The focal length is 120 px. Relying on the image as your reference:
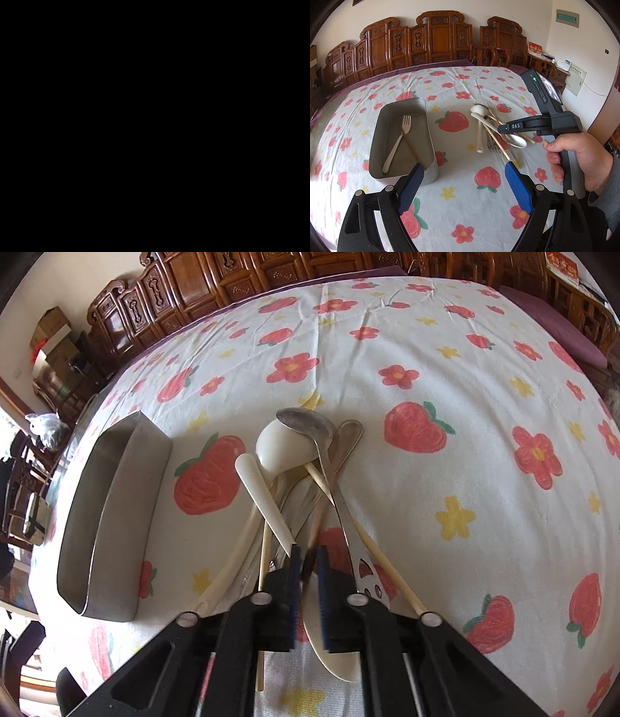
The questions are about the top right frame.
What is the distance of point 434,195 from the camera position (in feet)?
0.588

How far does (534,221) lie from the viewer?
0.042 meters

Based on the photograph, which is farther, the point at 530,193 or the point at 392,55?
the point at 392,55

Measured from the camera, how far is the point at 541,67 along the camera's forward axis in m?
1.066

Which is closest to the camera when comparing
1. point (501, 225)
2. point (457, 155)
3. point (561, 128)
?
point (561, 128)

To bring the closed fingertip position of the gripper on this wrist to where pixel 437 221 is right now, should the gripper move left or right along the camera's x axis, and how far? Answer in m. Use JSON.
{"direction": "left", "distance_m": 0.044}

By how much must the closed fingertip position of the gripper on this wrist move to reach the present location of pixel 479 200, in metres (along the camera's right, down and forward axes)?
(0.025, 0.083, 0.047)

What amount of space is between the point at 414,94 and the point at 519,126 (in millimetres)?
376

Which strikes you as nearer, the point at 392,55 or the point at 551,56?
the point at 392,55

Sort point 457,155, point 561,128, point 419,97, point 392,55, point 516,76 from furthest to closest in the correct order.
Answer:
point 392,55, point 516,76, point 419,97, point 457,155, point 561,128

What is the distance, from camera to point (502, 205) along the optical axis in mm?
171

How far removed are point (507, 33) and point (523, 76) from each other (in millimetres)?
1520

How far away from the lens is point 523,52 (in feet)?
4.035

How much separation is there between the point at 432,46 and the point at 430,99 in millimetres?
1026

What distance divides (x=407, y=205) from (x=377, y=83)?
701 mm

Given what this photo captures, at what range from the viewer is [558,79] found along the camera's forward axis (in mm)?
1113

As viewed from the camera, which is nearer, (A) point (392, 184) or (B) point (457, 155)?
(A) point (392, 184)

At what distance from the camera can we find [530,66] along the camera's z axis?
1.232 meters

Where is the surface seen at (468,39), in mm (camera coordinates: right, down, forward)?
(41, -1031, 1030)

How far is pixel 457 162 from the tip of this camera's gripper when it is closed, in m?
0.102

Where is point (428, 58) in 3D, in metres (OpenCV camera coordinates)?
(-0.384, -0.783, 1.051)

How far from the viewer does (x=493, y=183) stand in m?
0.201

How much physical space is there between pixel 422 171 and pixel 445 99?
0.307 m

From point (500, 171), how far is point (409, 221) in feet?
0.632

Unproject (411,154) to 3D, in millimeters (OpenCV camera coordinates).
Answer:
(-113, 47, 231)

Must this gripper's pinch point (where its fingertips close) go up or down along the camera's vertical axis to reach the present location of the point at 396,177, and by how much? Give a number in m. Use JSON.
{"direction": "down", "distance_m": 0.031}

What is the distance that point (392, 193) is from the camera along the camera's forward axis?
0.210 feet
